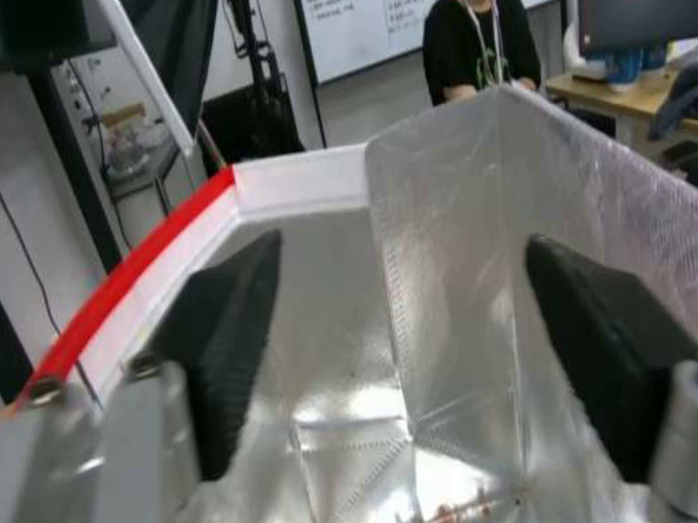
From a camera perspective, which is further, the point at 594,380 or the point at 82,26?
the point at 82,26

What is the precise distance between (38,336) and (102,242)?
367 mm

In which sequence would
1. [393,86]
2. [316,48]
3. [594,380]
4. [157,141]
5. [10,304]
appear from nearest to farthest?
[594,380] < [10,304] < [157,141] < [316,48] < [393,86]

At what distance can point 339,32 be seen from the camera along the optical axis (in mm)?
2426

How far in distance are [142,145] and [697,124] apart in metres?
1.874

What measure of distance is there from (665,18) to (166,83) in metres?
1.203

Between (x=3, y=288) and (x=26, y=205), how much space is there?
17.4 centimetres

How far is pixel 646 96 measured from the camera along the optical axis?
1.178m

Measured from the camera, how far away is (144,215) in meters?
1.673

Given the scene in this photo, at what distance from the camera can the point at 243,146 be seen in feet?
8.821

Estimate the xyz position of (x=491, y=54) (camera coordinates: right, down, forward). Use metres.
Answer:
(0.566, -0.616, 1.709)

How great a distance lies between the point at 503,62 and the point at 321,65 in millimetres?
1085

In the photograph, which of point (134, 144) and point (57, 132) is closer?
point (57, 132)

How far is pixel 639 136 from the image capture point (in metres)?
1.169

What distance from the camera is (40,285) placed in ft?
3.088

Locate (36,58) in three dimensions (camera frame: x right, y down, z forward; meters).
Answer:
(-0.627, -0.306, 0.895)

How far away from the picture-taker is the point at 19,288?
34.41 inches

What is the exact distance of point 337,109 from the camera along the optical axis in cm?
276.2

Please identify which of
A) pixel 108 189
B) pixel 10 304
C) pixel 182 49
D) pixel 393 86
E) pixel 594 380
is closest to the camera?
pixel 594 380

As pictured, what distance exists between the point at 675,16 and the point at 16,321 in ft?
4.886

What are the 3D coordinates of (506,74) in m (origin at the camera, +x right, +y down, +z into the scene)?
(0.648, -0.578, 1.773)

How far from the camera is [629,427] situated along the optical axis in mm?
82

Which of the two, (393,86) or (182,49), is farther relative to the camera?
(393,86)
